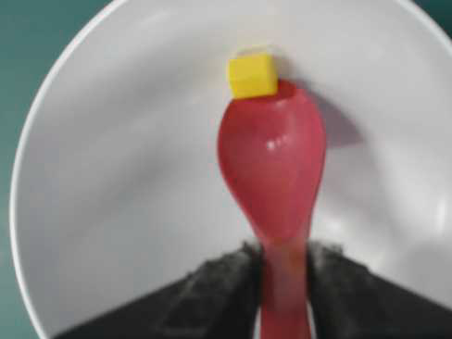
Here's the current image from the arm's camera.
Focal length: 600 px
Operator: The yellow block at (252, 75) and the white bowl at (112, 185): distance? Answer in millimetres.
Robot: 60 millimetres
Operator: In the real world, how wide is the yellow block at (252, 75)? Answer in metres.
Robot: 0.015 metres
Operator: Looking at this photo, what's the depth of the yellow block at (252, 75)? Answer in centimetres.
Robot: 19.2 centimetres
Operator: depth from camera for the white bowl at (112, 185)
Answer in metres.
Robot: 0.204 metres
